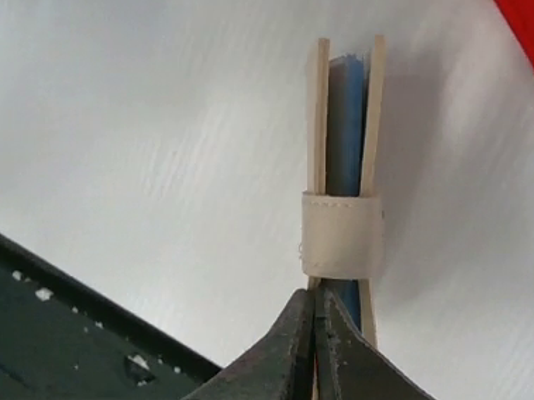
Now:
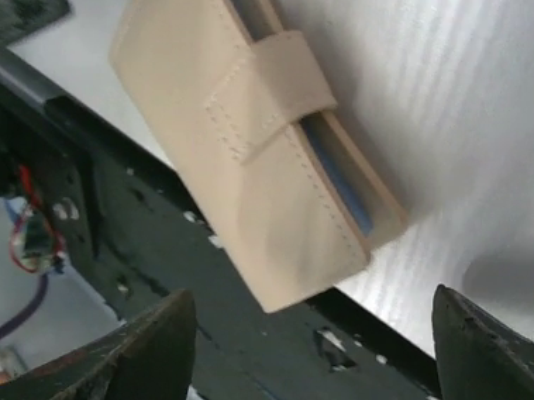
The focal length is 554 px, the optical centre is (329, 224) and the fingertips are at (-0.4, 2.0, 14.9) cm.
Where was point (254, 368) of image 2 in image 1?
[60, 398]
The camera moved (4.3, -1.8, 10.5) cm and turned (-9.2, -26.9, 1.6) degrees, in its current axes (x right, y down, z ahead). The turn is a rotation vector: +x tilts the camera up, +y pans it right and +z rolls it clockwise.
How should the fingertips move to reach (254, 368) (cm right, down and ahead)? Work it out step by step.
Same point in image 1: (60, 398)
Lens distortion: small
With the camera's turn undone = (60, 398) rotated by (9.2, 26.9, -1.6) degrees = (346, 294)
Shift in x = 346 - 254 = 92 px
Pixels from centre = 346 - 329 = 17 px
Depth = (focal length * move right - pixels from centre * move ahead) / shift = (554 * 4.3 - 17 * 10.5) / 92 = (2382.2 - 178.5) / 92 = 2203.7 / 92 = 24.0 cm
Right of the camera = (x - centre x) * depth / focal length = (254 - 329) * 24.0 / 554 = -3.2 cm
Down from the camera = (y - centre y) * depth / focal length = (368 - 224) * 24.0 / 554 = 6.2 cm
Offset = (right, down, depth) - fingertips = (-3.2, 6.2, 24.0) - (-0.4, 2.0, 14.9) = (-2.8, 4.2, 9.1) cm
Between the fingers? no
